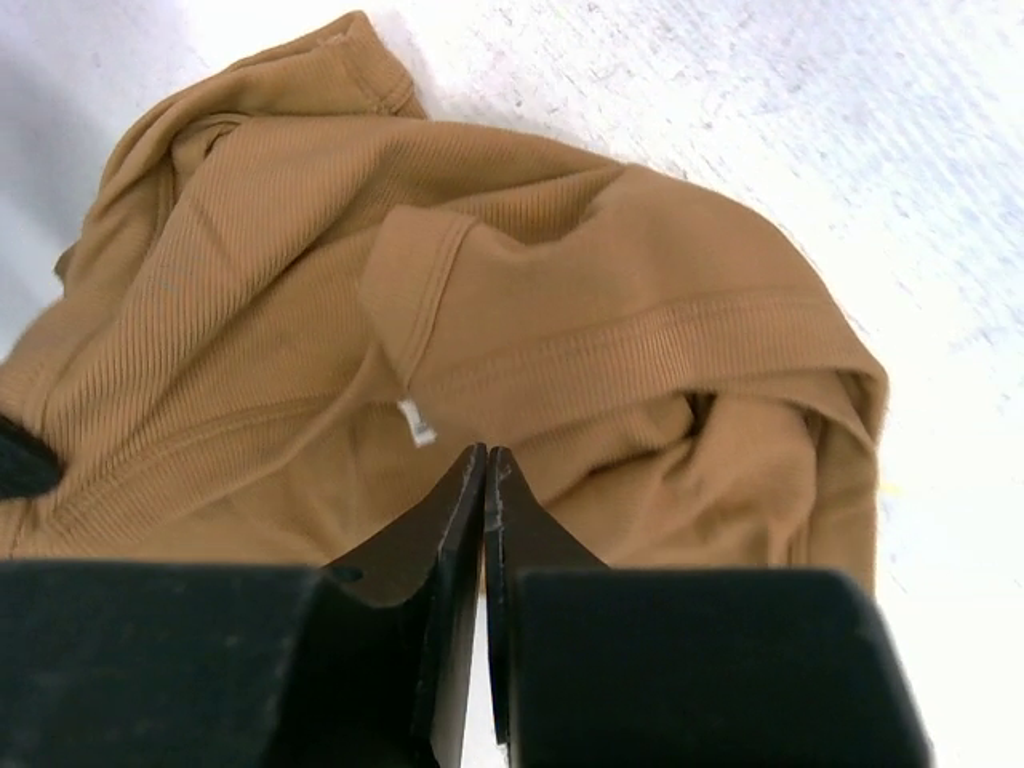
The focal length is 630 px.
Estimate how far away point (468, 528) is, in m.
0.097
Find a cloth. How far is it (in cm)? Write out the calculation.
Location: (304, 256)
Opposite edges: (61, 279), (838, 310)
Span in the image = sqrt((838 - 61)^2 + (310 - 279)^2) = 778 px
True span: about 22.9 cm
Depth = focal length * true span / span in the image = 630 * 22.9 / 778 = 18.5 cm
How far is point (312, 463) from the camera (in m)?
0.201
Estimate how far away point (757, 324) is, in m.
0.173
